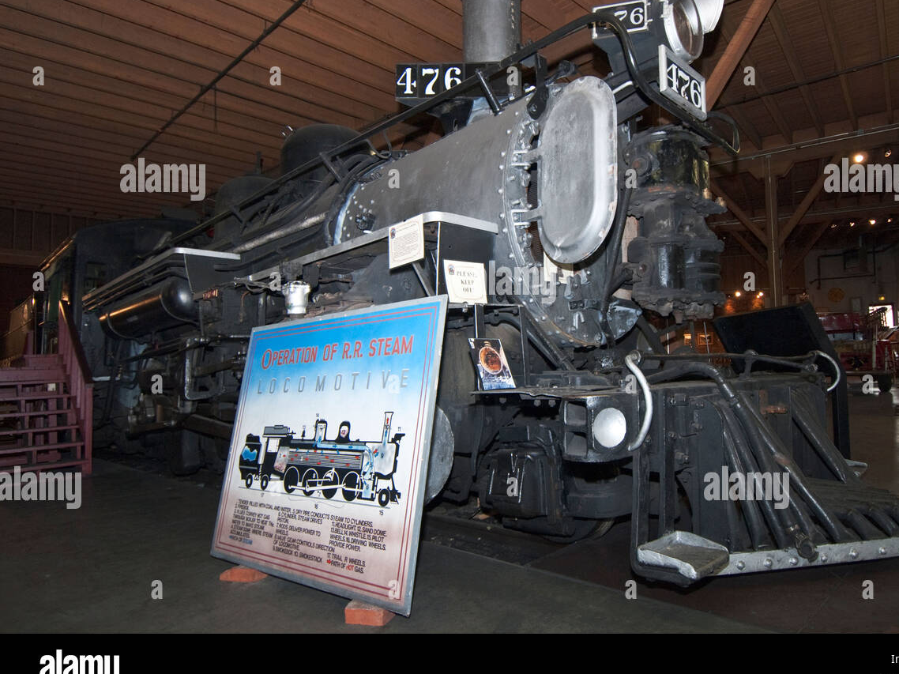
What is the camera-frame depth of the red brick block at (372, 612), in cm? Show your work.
Edge pixels: (344, 612), (394, 616)
Physical span parallel to the image plane ≈ 17.7 cm
Span in pixels = √((394 − 344)² + (616 − 612)²) = 50 px
Focal length ≈ 620 px
Depth = focal length × physical span / span in pixels = 620 × 17.7 / 50 = 219.5 cm
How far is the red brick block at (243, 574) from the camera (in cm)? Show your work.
Edge pixels: (220, 575), (267, 576)
Physical span parallel to the image plane ≈ 20.8 cm
Span in pixels = √((267 − 220)² + (576 − 575)²) = 47 px
Depth = focal length × physical span / span in pixels = 620 × 20.8 / 47 = 274.4 cm
